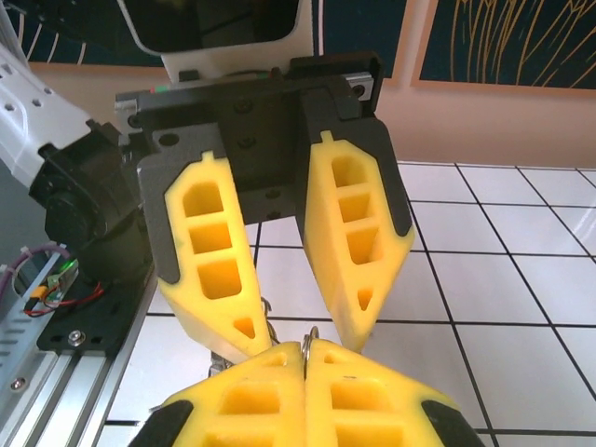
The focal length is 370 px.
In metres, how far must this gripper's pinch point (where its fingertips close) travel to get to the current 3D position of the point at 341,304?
0.024

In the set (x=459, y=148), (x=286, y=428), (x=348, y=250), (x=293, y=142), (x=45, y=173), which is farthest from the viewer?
(x=459, y=148)

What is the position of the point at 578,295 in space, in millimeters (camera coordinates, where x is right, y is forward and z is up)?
(302, 391, -73)

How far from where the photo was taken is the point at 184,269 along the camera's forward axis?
0.325 feet

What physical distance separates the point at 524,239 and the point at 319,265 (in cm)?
42.6

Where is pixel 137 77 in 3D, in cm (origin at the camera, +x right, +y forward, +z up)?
(-25.1, 57.1, 23.4)

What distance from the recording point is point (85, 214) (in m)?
0.286

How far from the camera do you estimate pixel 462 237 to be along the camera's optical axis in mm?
456

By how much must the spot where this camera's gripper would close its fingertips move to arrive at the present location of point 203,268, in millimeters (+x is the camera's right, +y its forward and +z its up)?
(-28, 8, 23)

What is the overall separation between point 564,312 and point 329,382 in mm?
410

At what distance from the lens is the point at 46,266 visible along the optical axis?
0.396m

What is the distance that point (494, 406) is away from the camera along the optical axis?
298 millimetres

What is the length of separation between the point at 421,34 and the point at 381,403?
0.579 m

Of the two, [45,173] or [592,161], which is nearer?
[45,173]

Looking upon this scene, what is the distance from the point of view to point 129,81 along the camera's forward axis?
0.575 meters

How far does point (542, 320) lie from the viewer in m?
0.365

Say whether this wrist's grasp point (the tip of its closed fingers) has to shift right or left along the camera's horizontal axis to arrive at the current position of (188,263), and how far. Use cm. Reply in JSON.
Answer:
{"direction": "left", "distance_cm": 3.2}

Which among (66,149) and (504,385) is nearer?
(66,149)

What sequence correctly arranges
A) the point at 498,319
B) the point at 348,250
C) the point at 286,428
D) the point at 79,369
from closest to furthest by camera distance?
the point at 286,428 → the point at 348,250 → the point at 79,369 → the point at 498,319

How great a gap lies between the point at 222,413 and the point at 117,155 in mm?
296

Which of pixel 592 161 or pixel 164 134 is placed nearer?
pixel 164 134

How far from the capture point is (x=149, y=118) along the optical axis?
0.389 feet

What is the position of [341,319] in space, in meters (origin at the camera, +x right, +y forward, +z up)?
(0.014, 0.114, -0.029)

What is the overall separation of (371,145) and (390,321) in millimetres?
276

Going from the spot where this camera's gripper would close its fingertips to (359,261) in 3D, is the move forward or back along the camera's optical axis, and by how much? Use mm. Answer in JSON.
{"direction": "forward", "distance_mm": 24}

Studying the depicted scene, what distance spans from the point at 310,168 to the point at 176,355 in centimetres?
26.4

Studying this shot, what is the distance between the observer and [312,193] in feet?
0.414
